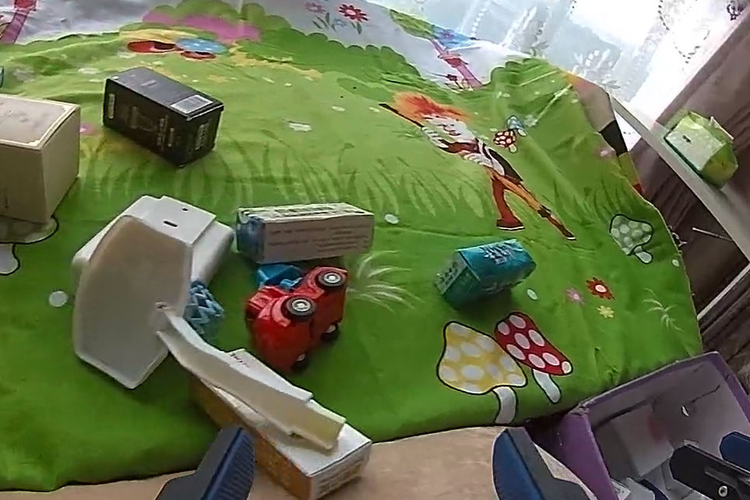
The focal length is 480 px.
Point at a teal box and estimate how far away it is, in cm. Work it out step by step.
Position in the image: (484, 275)
Edge pixels: (474, 246), (494, 295)
Span in the image = √((494 − 474)² + (295 − 246)²) = 53 px
Actual span ≈ 3.5 cm
Depth = focal length × actual span / span in the image = 480 × 3.5 / 53 = 31.7 cm
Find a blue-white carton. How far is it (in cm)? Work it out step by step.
Position in the image: (305, 230)
Edge pixels: (236, 237), (374, 230)
Span in the image = √((374 − 236)² + (237 − 230)²) = 138 px
Actual span ≈ 7.9 cm
Depth = focal length × actual span / span in the image = 480 × 7.9 / 138 = 27.5 cm
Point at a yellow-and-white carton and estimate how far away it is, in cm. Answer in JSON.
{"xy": [294, 454], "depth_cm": 15.4}
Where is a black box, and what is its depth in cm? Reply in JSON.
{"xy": [163, 115], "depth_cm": 27.2}
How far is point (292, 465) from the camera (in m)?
0.153
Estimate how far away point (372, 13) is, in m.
0.624
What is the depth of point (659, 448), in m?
0.414
